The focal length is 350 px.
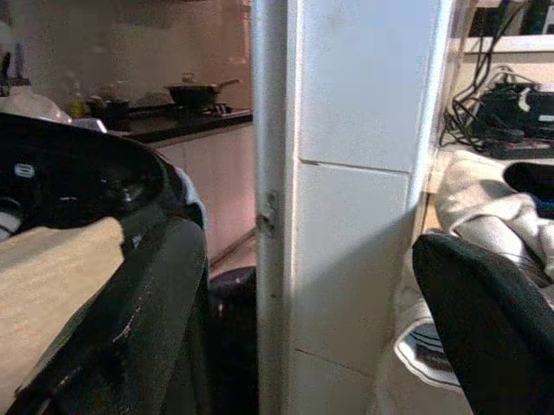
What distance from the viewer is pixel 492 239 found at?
9.84 inches

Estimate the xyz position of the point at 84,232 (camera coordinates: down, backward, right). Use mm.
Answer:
(17, -257, -144)

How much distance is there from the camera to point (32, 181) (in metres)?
0.42

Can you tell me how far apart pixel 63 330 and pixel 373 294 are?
1.347 feet

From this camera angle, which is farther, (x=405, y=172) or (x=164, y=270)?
(x=405, y=172)

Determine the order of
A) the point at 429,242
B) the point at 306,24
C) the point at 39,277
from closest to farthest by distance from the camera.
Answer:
1. the point at 429,242
2. the point at 39,277
3. the point at 306,24

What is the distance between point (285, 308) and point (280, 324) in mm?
36

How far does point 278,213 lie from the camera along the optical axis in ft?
1.45

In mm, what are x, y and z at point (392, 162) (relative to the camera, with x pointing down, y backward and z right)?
(-50, -373, 118)

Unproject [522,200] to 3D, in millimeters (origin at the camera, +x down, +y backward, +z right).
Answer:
(-7, -286, 197)

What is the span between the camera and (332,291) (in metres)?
0.46

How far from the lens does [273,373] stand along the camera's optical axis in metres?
0.56

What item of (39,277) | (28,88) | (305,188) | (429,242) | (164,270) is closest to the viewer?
(164,270)

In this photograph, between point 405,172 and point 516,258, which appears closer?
point 516,258

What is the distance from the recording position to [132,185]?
36.0 centimetres

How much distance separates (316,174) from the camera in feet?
1.35

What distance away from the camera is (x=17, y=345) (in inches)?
8.22

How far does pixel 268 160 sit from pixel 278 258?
0.14 m

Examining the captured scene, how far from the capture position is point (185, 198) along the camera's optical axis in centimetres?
37.8

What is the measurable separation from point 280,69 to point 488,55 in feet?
2.56

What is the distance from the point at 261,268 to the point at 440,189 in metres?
0.25

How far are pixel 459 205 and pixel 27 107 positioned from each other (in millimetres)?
1111

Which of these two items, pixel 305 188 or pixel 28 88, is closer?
pixel 305 188
